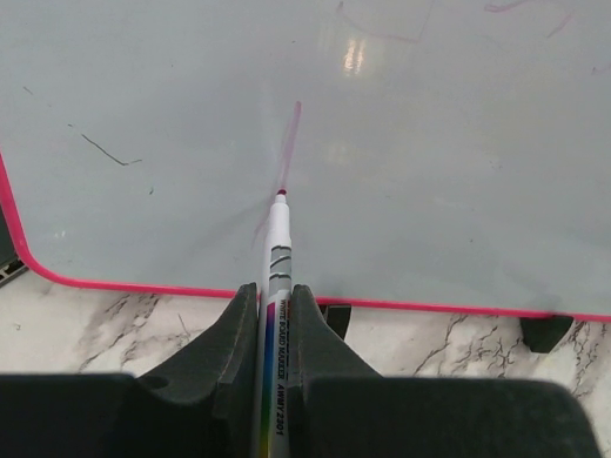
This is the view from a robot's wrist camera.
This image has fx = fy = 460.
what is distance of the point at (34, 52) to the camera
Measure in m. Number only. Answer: 0.133
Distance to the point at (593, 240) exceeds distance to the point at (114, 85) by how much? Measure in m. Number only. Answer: 0.090
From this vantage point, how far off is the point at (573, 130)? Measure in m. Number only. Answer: 0.181
